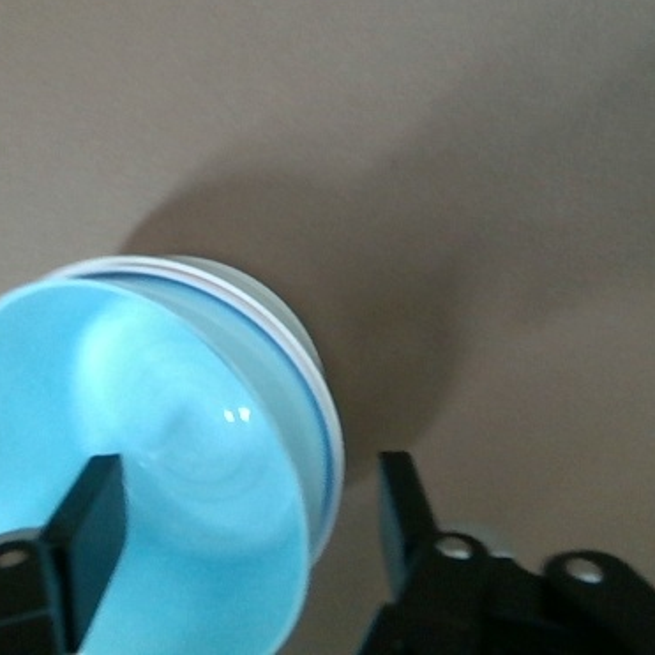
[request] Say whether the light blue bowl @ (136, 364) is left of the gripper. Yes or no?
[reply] yes
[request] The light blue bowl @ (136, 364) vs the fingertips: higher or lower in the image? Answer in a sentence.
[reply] The light blue bowl @ (136, 364) is higher in the image.
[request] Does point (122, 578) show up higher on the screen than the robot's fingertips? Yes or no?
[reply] No.
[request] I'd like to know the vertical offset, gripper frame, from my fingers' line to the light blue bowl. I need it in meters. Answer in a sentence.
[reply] Looking through the wrist camera, the vertical separation between the gripper's forward line and the light blue bowl is 0.009 m up.
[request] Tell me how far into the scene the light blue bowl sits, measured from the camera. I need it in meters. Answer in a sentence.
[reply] Along the camera's viewing axis, the light blue bowl is 0.225 m out.
